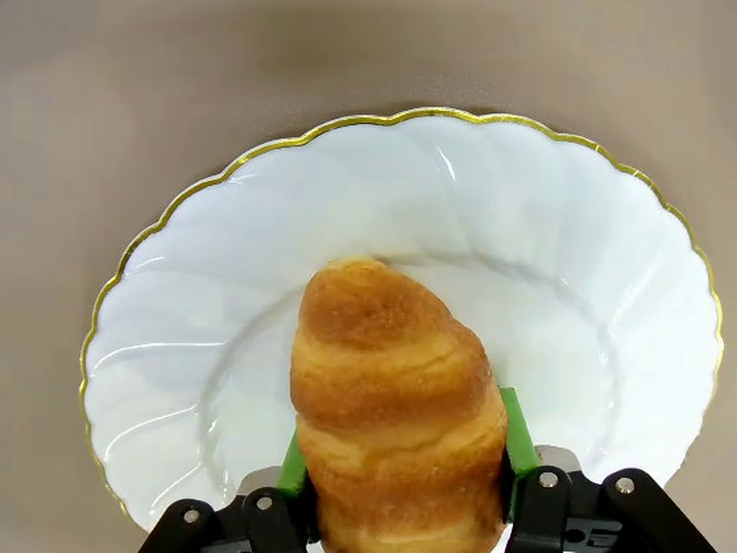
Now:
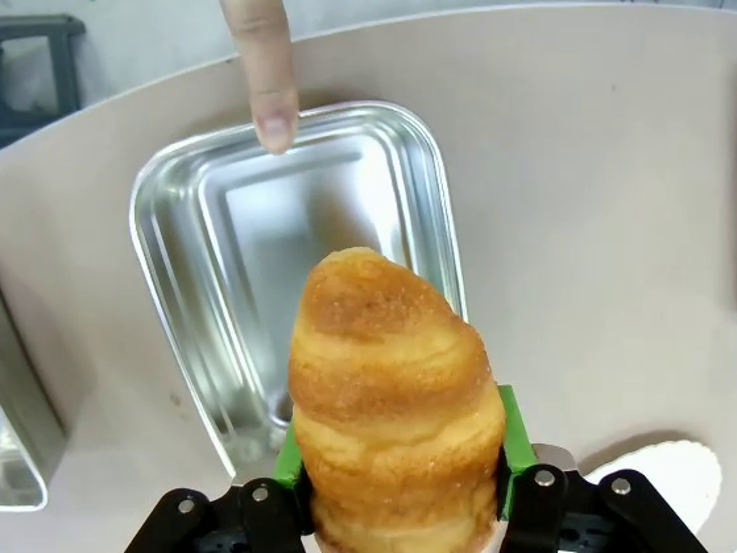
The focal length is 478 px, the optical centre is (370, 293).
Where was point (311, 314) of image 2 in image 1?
moved
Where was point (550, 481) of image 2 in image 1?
on the gripper
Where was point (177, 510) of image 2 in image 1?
on the gripper
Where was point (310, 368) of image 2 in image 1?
moved
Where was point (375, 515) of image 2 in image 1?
moved
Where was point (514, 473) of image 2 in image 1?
on the gripper
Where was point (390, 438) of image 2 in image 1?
moved
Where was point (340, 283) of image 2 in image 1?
moved
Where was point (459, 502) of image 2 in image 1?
moved
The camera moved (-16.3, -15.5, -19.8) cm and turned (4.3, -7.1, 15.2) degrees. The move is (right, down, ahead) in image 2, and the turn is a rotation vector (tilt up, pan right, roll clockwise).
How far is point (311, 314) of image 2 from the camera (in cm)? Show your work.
Same point in image 1: it moved, so can't triangulate
Estimated depth ≈ 10.3 cm
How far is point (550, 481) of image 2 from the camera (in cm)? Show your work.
Same point in image 1: it moves with the camera, so can't triangulate
Estimated depth ≈ 9.6 cm
